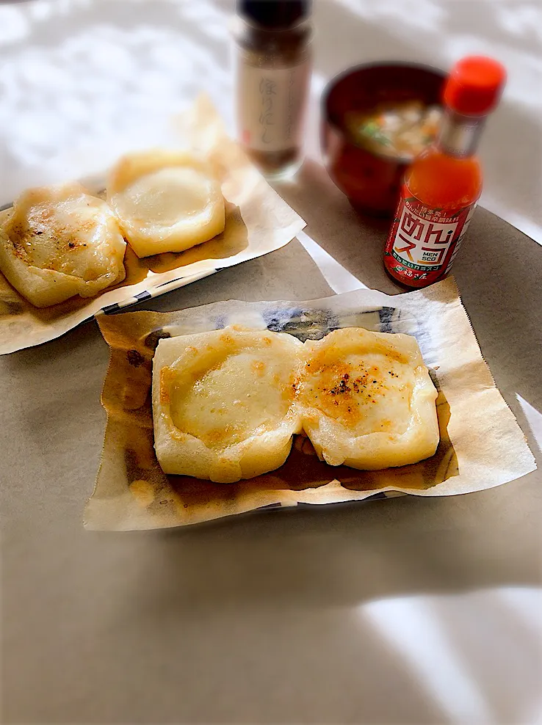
how big is the grease-stained parchment paper located at (305, 477) lengthwise
Tell me briefly.

The real-world length of the grease-stained parchment paper located at (305, 477) comes to approximately 0.205 meters.

how big is the red plastic bottle lengthwise
Tell me briefly.

The real-world length of the red plastic bottle comes to approximately 0.124 meters.

How about the red plastic bottle, does it exceed 0.09 meters across? Answer yes or no.

No

depth from camera for the red plastic bottle
Tell me briefly.

The distance between the lens and the red plastic bottle is 0.455 meters.

Would you mind estimating how wide the hot sauce bottle label located at (424, 240) is? Tell me briefly.

The hot sauce bottle label located at (424, 240) has a width of 0.040 meters.

